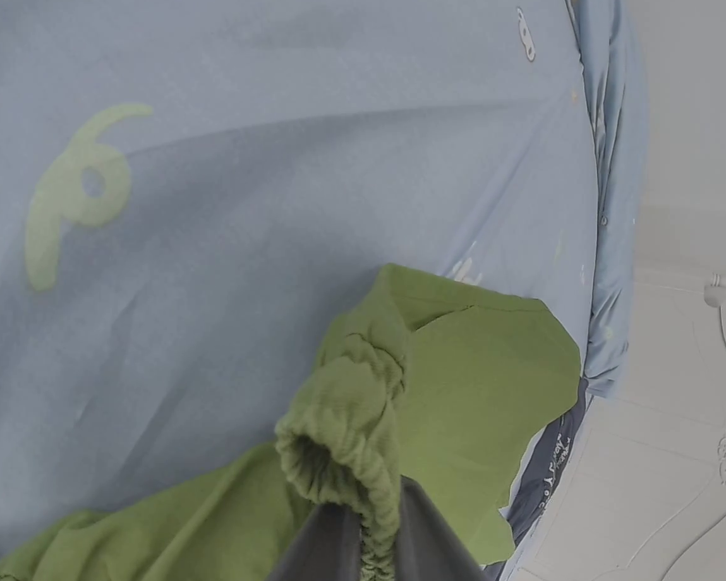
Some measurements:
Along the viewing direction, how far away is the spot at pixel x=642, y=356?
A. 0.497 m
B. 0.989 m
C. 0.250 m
B
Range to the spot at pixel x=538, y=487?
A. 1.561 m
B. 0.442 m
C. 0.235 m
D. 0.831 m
B
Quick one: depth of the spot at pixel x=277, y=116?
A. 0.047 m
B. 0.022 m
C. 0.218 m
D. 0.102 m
D
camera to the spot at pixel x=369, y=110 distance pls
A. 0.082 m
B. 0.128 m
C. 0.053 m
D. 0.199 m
B
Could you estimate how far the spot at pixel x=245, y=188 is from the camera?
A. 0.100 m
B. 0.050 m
A
